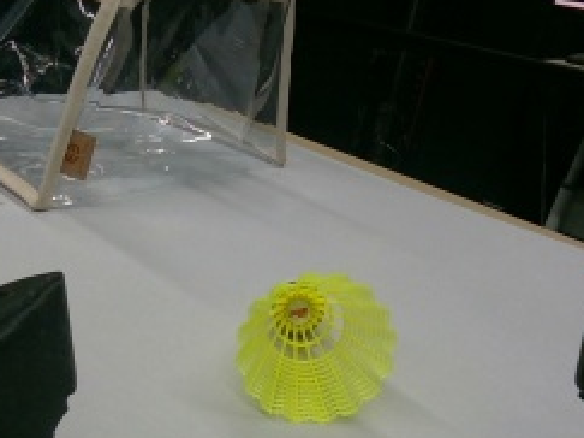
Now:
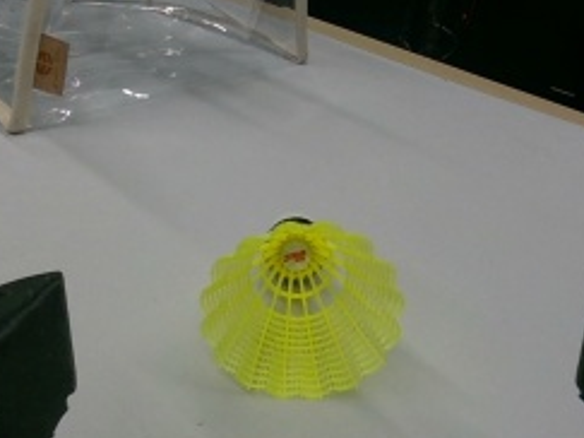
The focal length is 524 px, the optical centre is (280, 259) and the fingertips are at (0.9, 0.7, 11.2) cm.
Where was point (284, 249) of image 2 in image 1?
[290, 306]
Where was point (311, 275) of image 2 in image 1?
[311, 328]
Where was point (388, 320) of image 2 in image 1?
[382, 355]
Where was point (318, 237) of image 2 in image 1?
[317, 295]
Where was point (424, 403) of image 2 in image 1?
[412, 426]
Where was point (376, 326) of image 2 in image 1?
[371, 361]
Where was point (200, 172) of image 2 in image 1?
[205, 248]
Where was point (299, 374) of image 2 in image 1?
[308, 403]
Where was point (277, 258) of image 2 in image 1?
[284, 314]
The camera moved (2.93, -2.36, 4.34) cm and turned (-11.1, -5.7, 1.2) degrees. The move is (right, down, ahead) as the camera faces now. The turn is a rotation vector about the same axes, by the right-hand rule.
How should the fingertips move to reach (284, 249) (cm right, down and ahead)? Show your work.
Match in image 1: (290, 306)
Lens distortion: small
With the camera's turn undone = (290, 306) rotated by (11.1, 5.7, -1.2) degrees = (343, 203)
Parallax in x = 343 - 284 = 59 px
Pixels from centre = 343 - 280 = 63 px
Depth = (focal length · move right - pixels from centre · move ahead) / parallax = (524 · 2.93 - 63 · 4.34) / 59 = (1535.32 - 273.42) / 59 = 1261.9 / 59 = 21.4 cm
Right of the camera = (x - centre x) · depth / focal length = (284 - 280) · 21.4 / 524 = 0.2 cm
Down from the camera = (y - centre y) · depth / focal length = (249 - 259) · 21.4 / 524 = -0.4 cm
From the fingertips = (right, down, depth) - fingertips = (0.2, -0.4, 21.4) - (0.9, 0.7, 11.2) = (-0.7, -1.1, 10.2) cm
Between the fingers? no
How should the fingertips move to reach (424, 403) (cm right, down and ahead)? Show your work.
Match in image 1: (412, 426)
Lens distortion: small
With the camera's turn undone = (412, 426) rotated by (11.1, 5.7, -1.2) degrees = (465, 319)
Parallax in y = 319 - 403 = -84 px
Pixels from centre = 319 - 259 = 60 px
Depth = (focal length · move down - pixels from centre · move ahead) / parallax = (524 · (-2.36) - 60 · 4.34) / (-84) = (-1236.64 - 260.4) / (-84) = -1497.04 / (-84) = 17.8 cm
Right of the camera = (x - centre x) · depth / focal length = (424 - 280) · 17.8 / 524 = 4.9 cm
Down from the camera = (y - centre y) · depth / focal length = (403 - 259) · 17.8 / 524 = 4.9 cm
From the fingertips = (right, down, depth) - fingertips = (4.9, 4.9, 17.8) - (0.9, 0.7, 11.2) = (4.0, 4.2, 6.6) cm
Between the fingers? no
